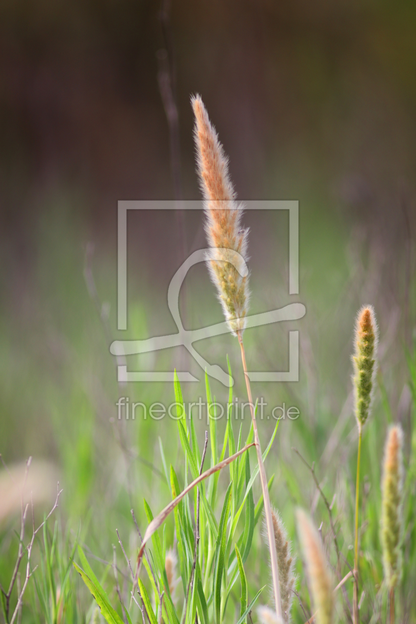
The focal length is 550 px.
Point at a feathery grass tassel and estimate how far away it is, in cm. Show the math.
Pixel: (222, 223)
Endpoints: (197, 95), (240, 331)
Apparent size = √((240 − 197)² + (331 − 95)²) = 240 px
Actual size ≈ 11.0 cm
Distance from the camera = focal length × actual size ÷ apparent size = 550 × 11.0 ÷ 240 = 25.2 cm
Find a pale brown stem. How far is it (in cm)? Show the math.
Pixel: (265, 492)
Endpoints: (240, 334), (280, 616)
Apparent size = √((280 − 240)² + (616 − 334)²) = 285 px
Actual size ≈ 12.1 cm
Distance from the camera = focal length × actual size ÷ apparent size = 550 × 12.1 ÷ 285 = 23.4 cm
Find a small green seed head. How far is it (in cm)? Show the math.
Pixel: (392, 504)
Endpoints: (391, 588), (396, 425)
Apparent size = √((396 − 391)² + (588 − 425)²) = 163 px
Actual size ≈ 6.8 cm
Distance from the camera = focal length × actual size ÷ apparent size = 550 × 6.8 ÷ 163 = 22.9 cm
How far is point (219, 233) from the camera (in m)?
0.25
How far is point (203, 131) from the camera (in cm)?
24.5
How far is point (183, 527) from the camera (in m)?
0.26
